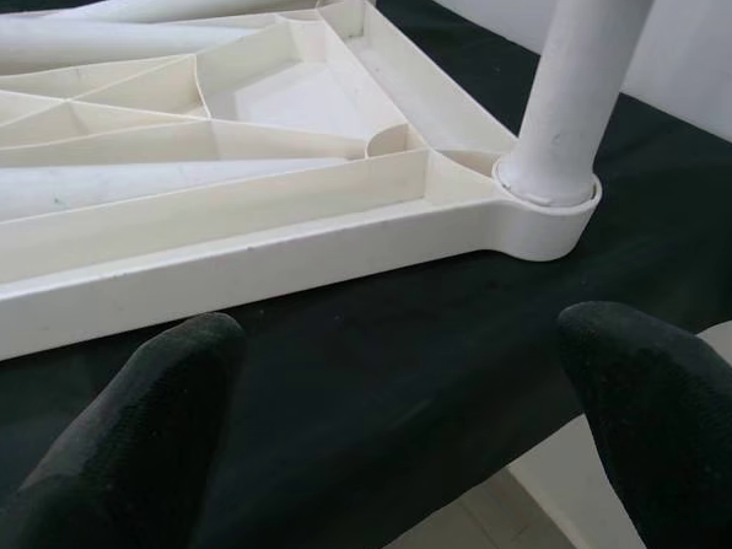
Q1. Could you figure out which of the surface at (604, 372) and the surface at (494, 358) is farther away?
A1. The surface at (494, 358)

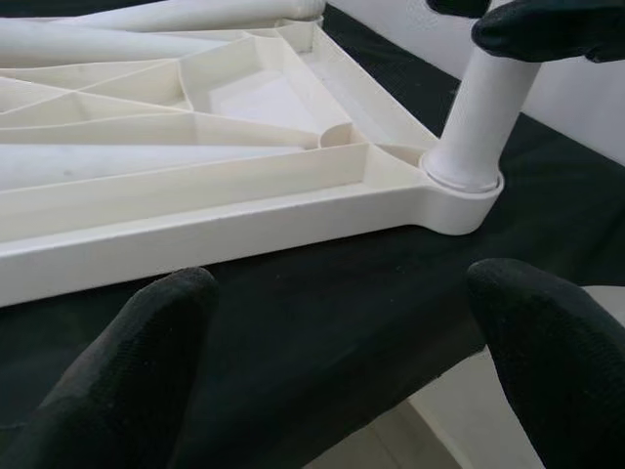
Q2. Could you figure out which of the surface at (310, 187) and the surface at (429, 342) is farther away?
A2. The surface at (310, 187)

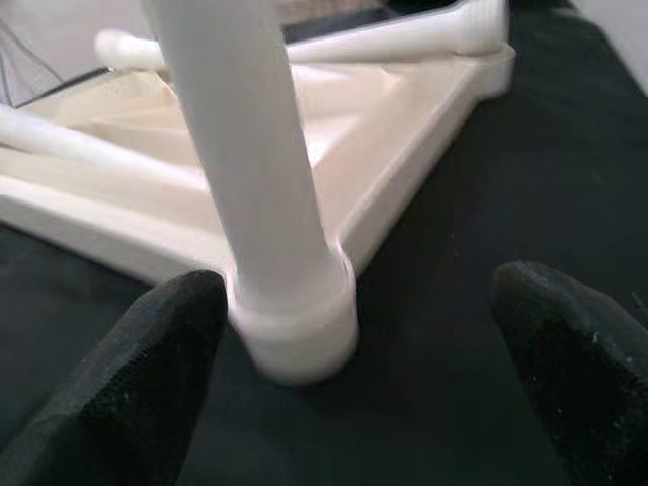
Q3. Could you figure out which of the surface at (22, 239) and the surface at (284, 302) is farther away?
A3. The surface at (22, 239)

